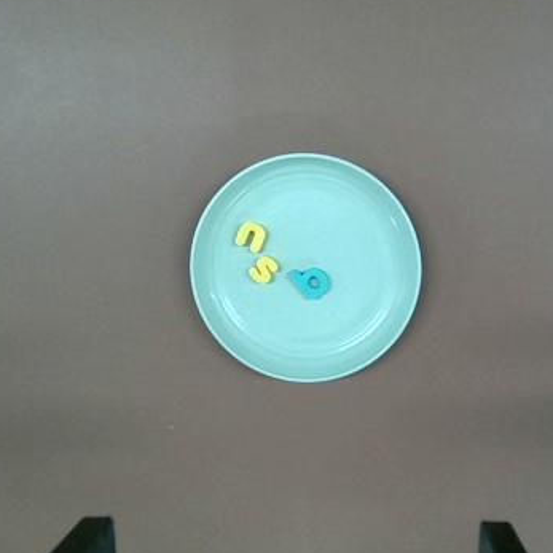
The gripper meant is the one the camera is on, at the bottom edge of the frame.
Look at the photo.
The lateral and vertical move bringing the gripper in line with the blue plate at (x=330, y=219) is 0 centimetres to the right and 9 centimetres up.
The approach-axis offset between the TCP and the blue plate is 39 centimetres.
